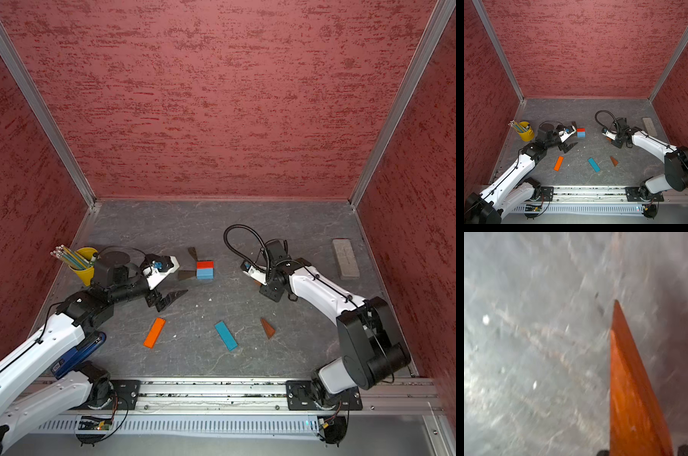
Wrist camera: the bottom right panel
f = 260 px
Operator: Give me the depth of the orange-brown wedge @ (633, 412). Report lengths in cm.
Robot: 8.2cm.
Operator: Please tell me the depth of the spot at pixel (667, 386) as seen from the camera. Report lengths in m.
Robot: 0.146m.
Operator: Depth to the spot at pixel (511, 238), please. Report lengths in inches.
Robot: 5.1in.
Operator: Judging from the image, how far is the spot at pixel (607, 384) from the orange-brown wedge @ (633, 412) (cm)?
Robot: 6.4cm.
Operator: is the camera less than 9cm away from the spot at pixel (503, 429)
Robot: Nope.
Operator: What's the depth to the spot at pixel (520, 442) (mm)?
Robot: 154mm.
